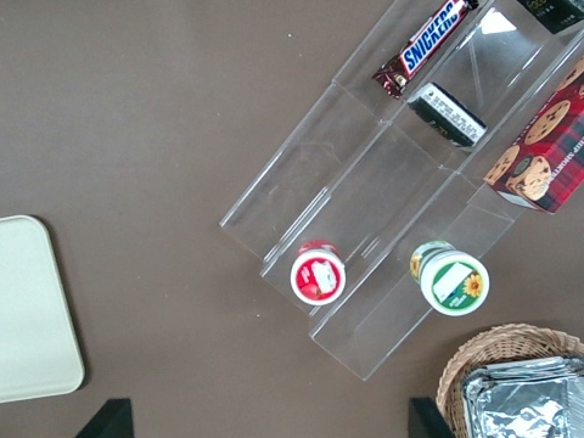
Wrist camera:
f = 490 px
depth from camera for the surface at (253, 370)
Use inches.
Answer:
I'd estimate 26.0 in.
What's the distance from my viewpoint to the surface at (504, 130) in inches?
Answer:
The depth is 22.5 in.
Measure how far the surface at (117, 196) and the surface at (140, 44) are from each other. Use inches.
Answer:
Around 7.6 in.
